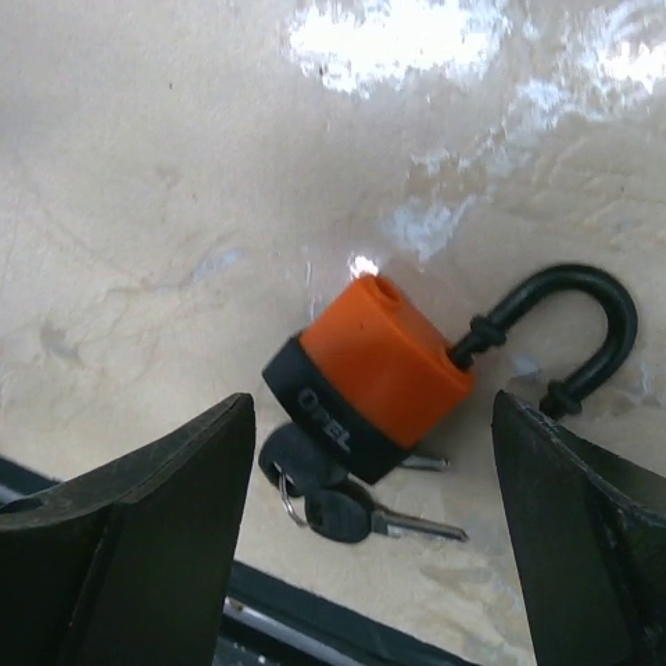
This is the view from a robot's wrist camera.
lateral correction for the key at pixel (290,454): left
viewer distance to the key at pixel (290,454): 16.4 cm
